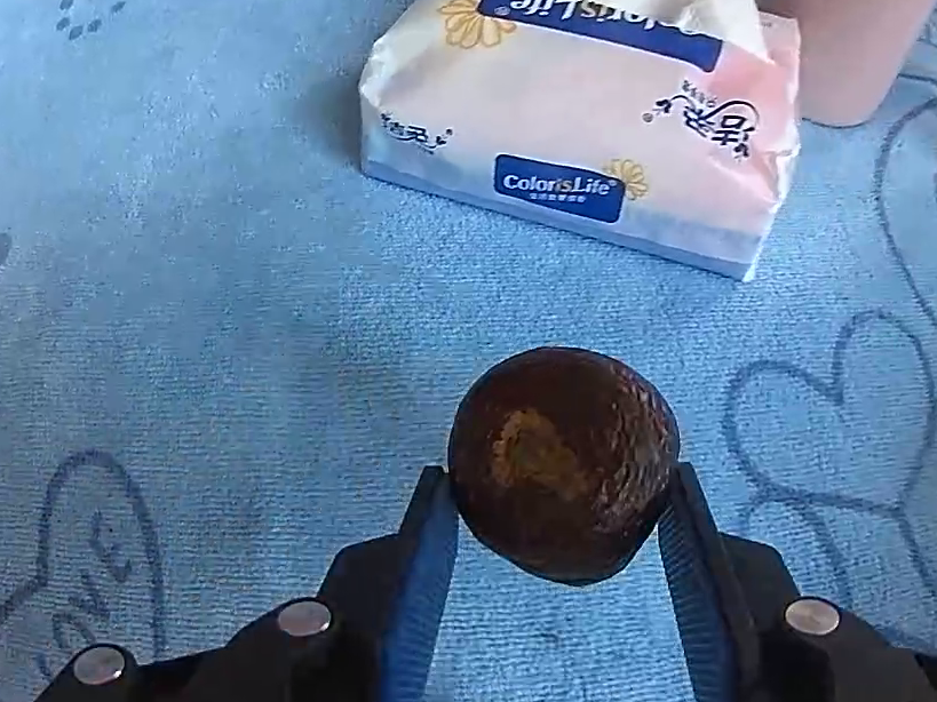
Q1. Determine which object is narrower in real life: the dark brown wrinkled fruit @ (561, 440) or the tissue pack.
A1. dark brown wrinkled fruit

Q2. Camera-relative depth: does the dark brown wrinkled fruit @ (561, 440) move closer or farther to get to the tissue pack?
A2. farther

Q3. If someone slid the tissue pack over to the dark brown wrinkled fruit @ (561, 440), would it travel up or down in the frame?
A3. down

